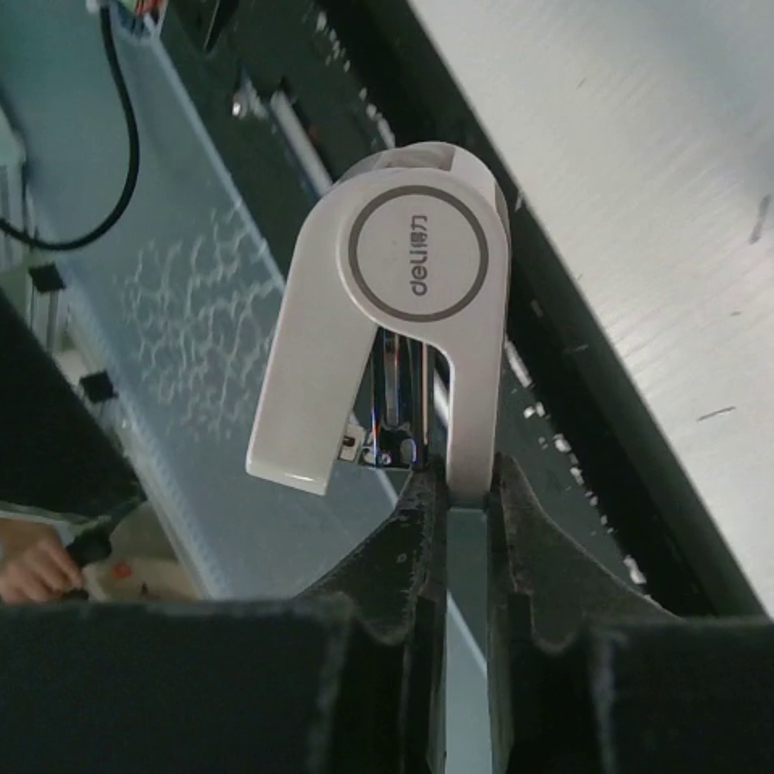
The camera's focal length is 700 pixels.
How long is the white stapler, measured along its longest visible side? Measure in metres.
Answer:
0.056
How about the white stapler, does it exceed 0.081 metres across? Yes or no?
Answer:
No
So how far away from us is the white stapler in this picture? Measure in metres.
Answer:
0.105
